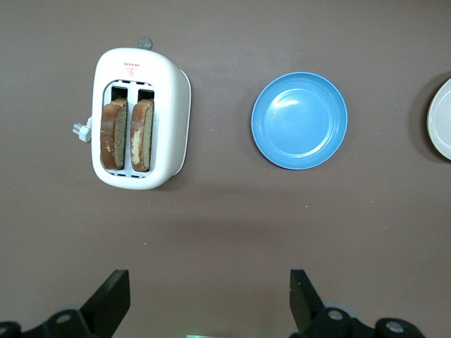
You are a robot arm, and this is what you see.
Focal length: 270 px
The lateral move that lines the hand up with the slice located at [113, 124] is 14.9 centimeters left.
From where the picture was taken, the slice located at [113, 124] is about 38.0 centimeters away.
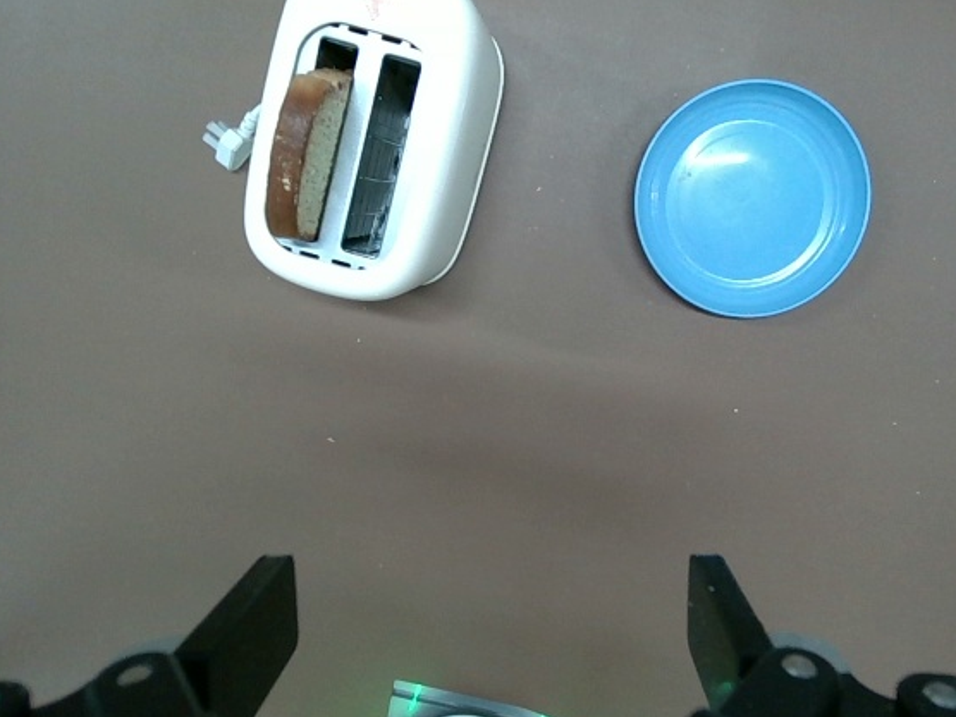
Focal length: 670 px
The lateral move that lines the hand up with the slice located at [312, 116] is 11.9 centimeters left.
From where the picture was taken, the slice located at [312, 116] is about 38.0 centimeters away.
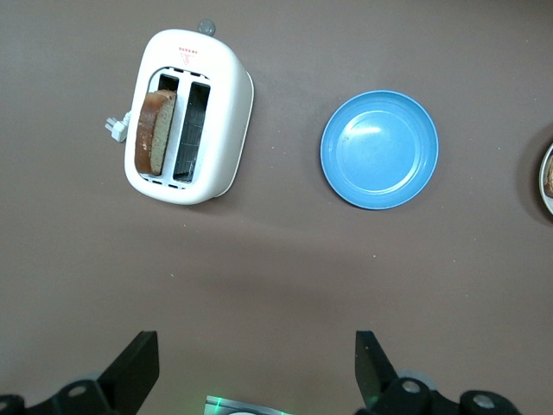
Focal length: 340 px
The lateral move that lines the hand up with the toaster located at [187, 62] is 10.6 centimeters left.
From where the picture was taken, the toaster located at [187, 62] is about 41.6 centimeters away.
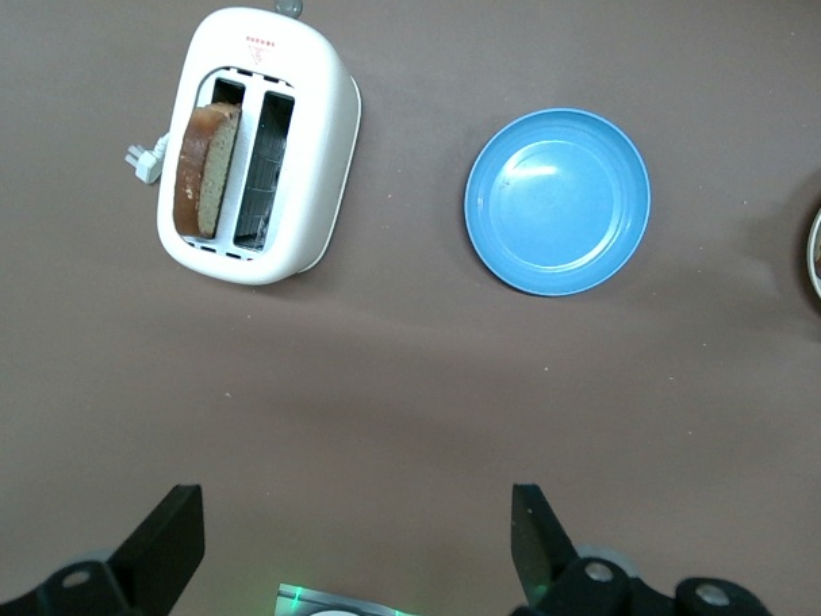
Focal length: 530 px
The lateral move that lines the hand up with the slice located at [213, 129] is 12.2 centimeters left.
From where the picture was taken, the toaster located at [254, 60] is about 41.2 centimeters away.
